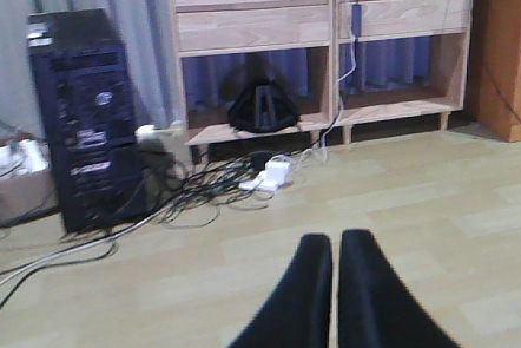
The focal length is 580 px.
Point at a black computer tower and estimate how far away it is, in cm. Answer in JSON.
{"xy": [78, 53], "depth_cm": 159.5}
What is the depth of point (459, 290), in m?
1.542
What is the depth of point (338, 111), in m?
2.315
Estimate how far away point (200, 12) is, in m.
1.975
